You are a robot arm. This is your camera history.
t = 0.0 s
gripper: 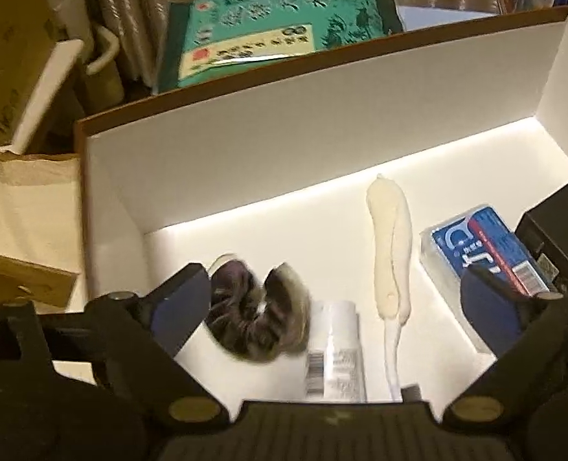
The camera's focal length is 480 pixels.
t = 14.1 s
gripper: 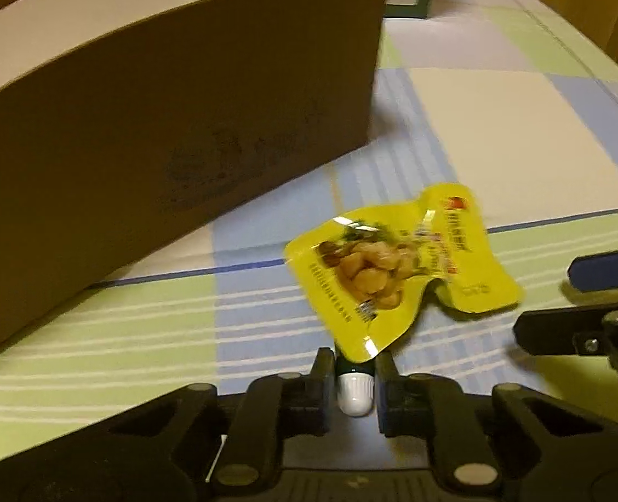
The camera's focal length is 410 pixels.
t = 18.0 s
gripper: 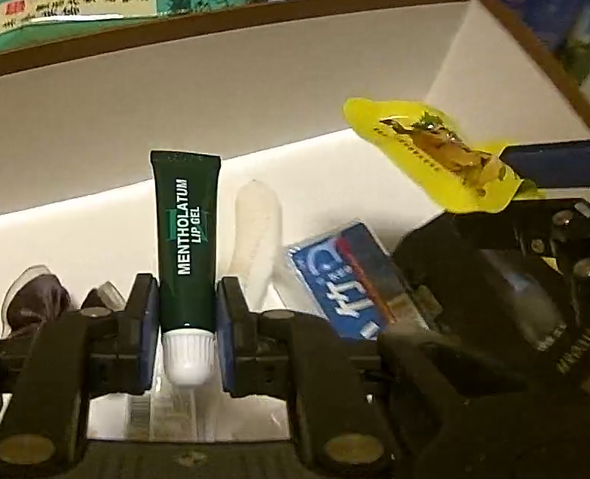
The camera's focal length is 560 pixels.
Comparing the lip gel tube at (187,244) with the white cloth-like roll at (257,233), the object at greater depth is the white cloth-like roll.
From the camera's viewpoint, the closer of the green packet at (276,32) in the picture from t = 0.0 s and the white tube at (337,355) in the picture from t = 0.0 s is the white tube.
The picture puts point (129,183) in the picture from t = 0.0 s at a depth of 285 millimetres.
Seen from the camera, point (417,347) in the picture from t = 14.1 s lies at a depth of 172 millimetres.
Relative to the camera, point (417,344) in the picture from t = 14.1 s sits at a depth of 173 millimetres.
